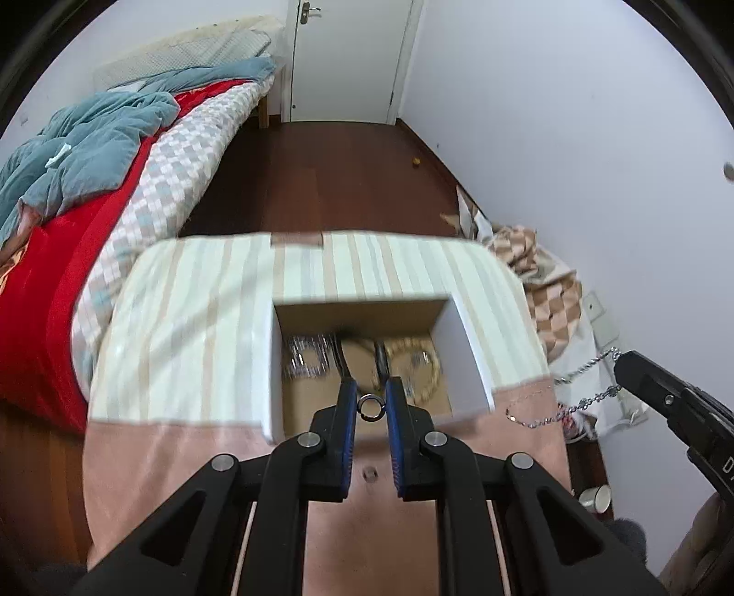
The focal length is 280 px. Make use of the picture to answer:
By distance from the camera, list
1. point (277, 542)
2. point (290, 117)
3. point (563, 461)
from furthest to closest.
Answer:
1. point (290, 117)
2. point (563, 461)
3. point (277, 542)

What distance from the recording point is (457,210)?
1342mm

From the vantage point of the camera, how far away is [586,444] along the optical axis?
2.136 feet

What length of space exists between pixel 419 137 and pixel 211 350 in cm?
201.2

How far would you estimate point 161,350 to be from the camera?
0.827 ft

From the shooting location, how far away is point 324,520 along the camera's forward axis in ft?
0.65

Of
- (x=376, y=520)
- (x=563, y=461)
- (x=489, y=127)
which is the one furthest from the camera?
(x=489, y=127)

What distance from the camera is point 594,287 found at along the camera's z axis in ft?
2.20

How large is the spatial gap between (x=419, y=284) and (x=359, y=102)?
85.46 inches

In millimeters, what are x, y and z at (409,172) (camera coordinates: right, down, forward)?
(238, -821, 1507)

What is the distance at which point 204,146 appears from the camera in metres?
0.55

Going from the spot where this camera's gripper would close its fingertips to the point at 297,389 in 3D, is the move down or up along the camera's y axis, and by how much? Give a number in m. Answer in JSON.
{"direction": "down", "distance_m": 0.043}

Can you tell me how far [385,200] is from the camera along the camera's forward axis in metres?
1.28

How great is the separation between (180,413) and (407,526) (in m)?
0.25

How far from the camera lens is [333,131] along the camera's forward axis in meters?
1.75

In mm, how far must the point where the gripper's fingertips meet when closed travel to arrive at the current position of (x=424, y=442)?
55

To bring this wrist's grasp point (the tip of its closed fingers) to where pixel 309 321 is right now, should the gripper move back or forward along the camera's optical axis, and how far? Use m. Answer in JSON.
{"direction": "forward", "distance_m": 0.140}

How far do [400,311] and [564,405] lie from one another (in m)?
0.62

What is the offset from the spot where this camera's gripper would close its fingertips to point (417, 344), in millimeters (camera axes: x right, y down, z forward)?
(54, 3, 179)

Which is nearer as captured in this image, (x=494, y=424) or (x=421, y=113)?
(x=494, y=424)

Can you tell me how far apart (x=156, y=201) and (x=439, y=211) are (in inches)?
48.12

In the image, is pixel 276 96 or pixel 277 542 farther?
pixel 276 96

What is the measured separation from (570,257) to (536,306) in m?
0.25

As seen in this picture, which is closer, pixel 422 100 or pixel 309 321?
pixel 309 321

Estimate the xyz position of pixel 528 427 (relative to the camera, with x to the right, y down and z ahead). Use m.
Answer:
(0.188, 0.138, 0.273)

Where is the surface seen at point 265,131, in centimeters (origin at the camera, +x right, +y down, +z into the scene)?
(-75.7, -130.9, 164.7)

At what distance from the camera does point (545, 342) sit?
2.032 ft
